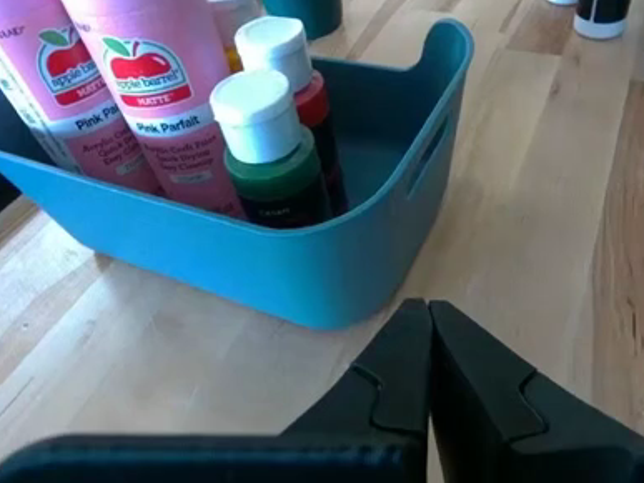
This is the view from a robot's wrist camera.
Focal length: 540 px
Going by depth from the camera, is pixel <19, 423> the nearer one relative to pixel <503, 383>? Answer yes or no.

no

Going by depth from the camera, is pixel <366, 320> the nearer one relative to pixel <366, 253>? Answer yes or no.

no

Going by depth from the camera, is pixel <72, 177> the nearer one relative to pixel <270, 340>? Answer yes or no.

yes

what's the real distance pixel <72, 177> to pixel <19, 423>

~10.8 cm

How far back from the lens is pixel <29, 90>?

~22.1 cm

